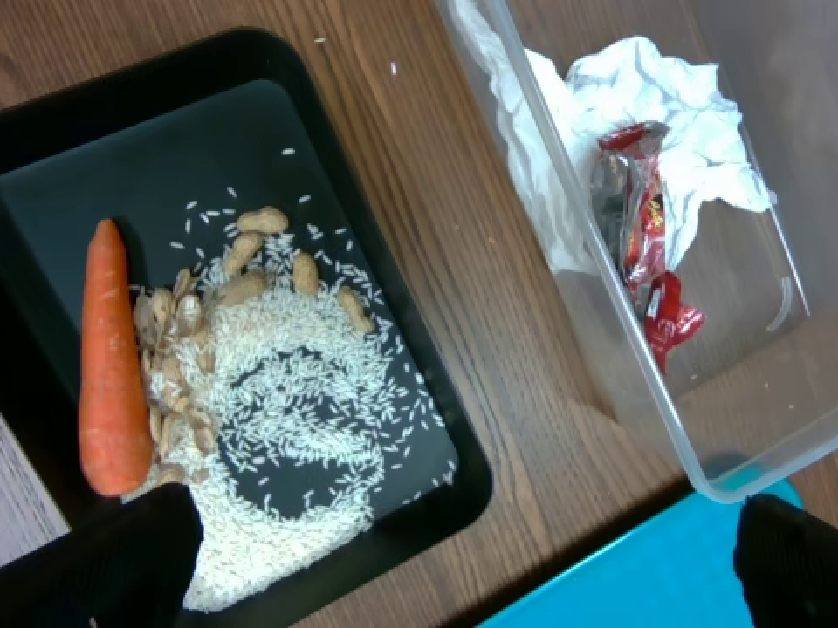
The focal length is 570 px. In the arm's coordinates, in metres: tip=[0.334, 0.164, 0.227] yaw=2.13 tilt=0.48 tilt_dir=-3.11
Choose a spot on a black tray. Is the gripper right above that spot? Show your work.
Black tray: pixel (4, 290)
Going straight down, the gripper lands at: (362, 356)
Offset right in the image: about -0.175 m
Offset up in the image: about 0.035 m
Image right, in the arm's axes = (cos(yaw), sin(yaw)) = (cos(2.13), sin(2.13)) = (-0.531, 0.848)
Image up, in the arm's axes = (-sin(yaw), cos(yaw)) = (-0.848, -0.531)
Move = offset right * image right + offset up * image up = -0.175 * (-0.531, 0.848) + 0.035 * (-0.848, -0.531) = (0.063, -0.167) m
Goal = tip + move = (0.334, 0.164) + (0.063, -0.167) = (0.397, -0.003) m
Distance to move = sqrt(0.063^2 + (-0.167)^2) = 0.178 m
Lined up (within 0.02 m)? 0.178 >= 0.02, so no
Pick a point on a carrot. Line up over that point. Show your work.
Carrot: pixel (116, 445)
Going straight down, the gripper lands at: (362, 356)
Offset right in the image: about -0.117 m
Offset up in the image: about -0.039 m
Image right, in the arm's axes = (cos(yaw), sin(yaw)) = (cos(2.13), sin(2.13)) = (-0.531, 0.848)
Image up, in the arm's axes = (-sin(yaw), cos(yaw)) = (-0.848, -0.531)
Move = offset right * image right + offset up * image up = -0.117 * (-0.531, 0.848) + (-0.039) * (-0.848, -0.531) = (0.095, -0.079) m
Goal = tip + move = (0.334, 0.164) + (0.095, -0.079) = (0.429, 0.085) m
Distance to move = sqrt(0.095^2 + (-0.079)^2) = 0.124 m
Lined up to begin with (within 0.02 m)? 0.124 >= 0.02, so no
